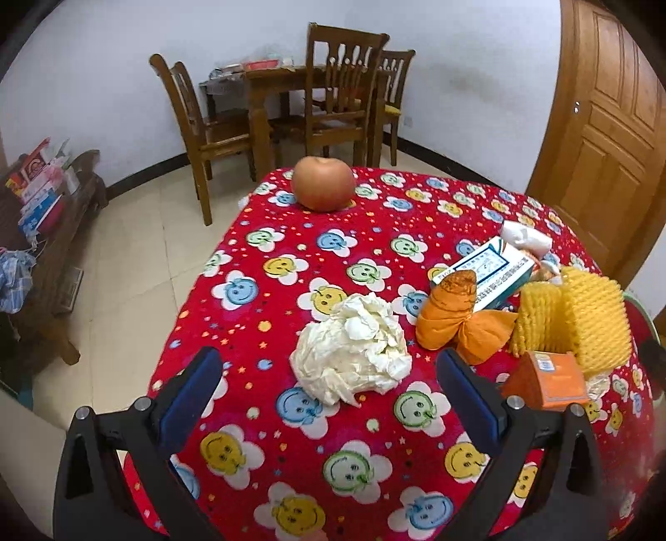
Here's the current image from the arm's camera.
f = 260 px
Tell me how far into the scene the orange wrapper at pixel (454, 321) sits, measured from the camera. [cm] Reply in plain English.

The orange wrapper at pixel (454, 321) is at a depth of 15.3 cm.

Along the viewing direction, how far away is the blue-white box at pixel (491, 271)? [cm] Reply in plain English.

Along the camera's viewing axis, the blue-white box at pixel (491, 271) is 18.0 cm out.

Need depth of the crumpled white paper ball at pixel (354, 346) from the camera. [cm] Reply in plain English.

The range from the camera to the crumpled white paper ball at pixel (354, 346) is 13.0 cm.

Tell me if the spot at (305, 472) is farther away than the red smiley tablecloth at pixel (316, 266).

No.

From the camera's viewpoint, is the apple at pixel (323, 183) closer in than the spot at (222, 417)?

No.

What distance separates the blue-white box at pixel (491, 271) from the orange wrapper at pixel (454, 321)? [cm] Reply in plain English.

The segment joining the blue-white box at pixel (491, 271) and the orange wrapper at pixel (454, 321) has a length of 6.6 cm.

